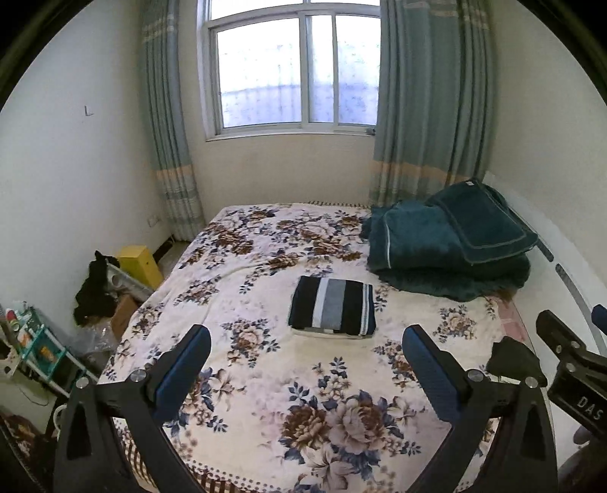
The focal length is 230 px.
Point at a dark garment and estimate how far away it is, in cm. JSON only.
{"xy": [325, 305], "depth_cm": 82.3}
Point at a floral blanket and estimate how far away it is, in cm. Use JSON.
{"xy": [281, 410], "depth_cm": 54.5}
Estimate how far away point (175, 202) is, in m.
1.706
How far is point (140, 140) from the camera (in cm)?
130.3
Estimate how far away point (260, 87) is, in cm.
137.8
